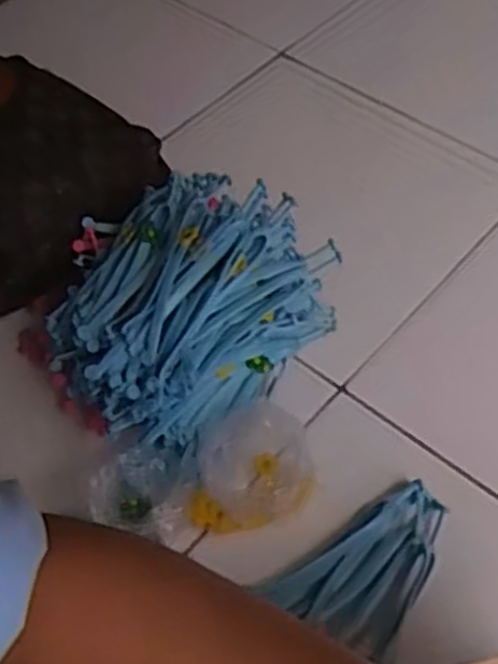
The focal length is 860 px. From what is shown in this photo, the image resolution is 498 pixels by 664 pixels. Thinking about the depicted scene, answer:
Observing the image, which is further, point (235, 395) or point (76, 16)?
point (76, 16)

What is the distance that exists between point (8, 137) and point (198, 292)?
249 mm

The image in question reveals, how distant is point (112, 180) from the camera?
32.46 inches

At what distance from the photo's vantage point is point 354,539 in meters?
0.747

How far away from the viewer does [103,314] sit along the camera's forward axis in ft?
2.474

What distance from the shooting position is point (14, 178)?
81.2 cm

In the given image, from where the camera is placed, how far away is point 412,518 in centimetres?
76.3

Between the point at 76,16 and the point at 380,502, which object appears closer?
the point at 380,502

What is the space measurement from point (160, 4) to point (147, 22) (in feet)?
0.153

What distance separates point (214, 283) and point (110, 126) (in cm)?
22.3

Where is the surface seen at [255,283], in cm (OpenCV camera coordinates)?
(0.6, -4.3, 77.0)

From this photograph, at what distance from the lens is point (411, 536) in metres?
0.753

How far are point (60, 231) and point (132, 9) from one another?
18.94 inches

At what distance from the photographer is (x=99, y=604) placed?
28.4 cm

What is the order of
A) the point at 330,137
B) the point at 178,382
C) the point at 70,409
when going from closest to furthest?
1. the point at 178,382
2. the point at 70,409
3. the point at 330,137

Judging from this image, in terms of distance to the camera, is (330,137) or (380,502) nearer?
(380,502)

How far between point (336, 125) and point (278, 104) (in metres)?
0.085

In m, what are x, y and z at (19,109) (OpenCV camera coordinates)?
(-0.224, -0.218, 0.825)

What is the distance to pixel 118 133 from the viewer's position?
2.783 feet

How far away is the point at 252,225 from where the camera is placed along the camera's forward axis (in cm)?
75.7

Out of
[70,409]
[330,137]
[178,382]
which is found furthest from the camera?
[330,137]

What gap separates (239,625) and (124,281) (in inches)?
20.45

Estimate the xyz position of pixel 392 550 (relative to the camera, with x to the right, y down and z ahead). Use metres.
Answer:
(0.122, 0.187, 0.751)
